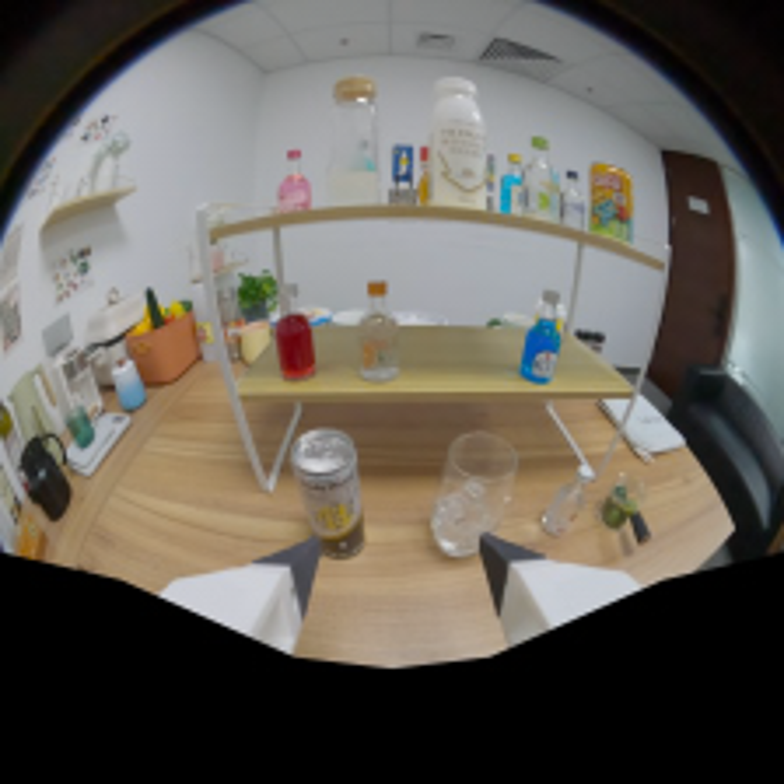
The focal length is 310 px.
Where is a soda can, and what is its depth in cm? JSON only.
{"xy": [327, 491], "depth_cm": 23.3}
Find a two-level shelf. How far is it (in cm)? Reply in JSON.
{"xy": [439, 369], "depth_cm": 33.3}
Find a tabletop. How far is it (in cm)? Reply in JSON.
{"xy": [176, 509], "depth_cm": 32.6}
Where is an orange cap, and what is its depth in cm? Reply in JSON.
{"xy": [376, 288], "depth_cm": 26.8}
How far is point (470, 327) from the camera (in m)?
0.455
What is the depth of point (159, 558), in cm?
25.3
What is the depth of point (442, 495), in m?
0.262
